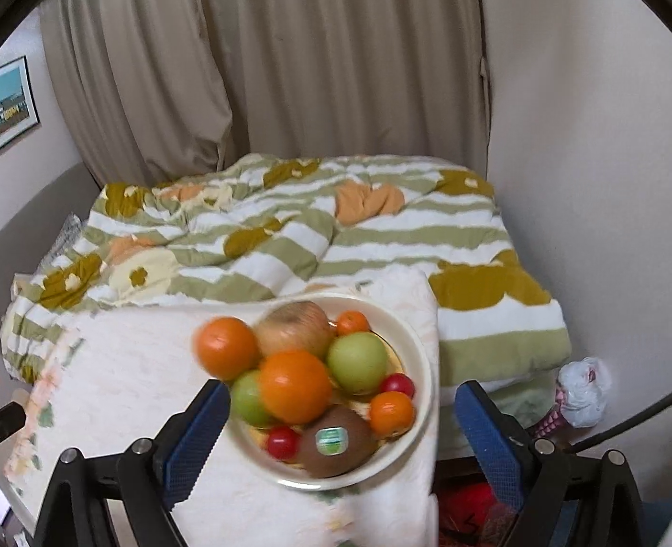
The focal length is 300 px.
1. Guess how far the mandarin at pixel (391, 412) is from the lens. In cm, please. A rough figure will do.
19 centimetres.
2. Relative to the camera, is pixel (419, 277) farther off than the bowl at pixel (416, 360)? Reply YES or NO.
YES.
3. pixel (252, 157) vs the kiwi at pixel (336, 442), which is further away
Pixel (252, 157).
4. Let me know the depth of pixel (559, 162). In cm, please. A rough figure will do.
58 centimetres.
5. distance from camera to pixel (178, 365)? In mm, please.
309 millimetres.
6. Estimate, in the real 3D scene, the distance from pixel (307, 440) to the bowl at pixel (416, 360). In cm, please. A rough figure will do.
12 centimetres.
